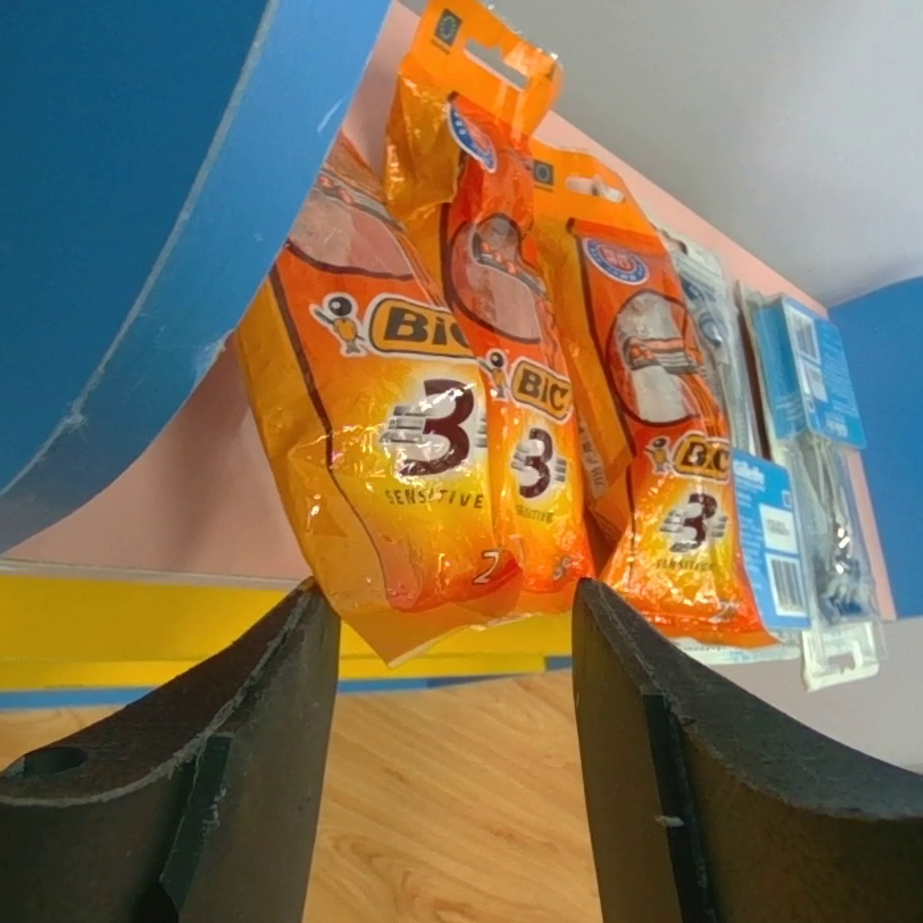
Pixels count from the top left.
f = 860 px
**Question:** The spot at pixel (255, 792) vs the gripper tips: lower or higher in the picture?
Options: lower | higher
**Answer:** lower

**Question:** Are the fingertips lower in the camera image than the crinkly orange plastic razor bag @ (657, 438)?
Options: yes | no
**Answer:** yes

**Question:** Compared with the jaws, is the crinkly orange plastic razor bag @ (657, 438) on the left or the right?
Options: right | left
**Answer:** right

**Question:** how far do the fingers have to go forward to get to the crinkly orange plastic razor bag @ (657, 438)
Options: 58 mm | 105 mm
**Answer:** 105 mm

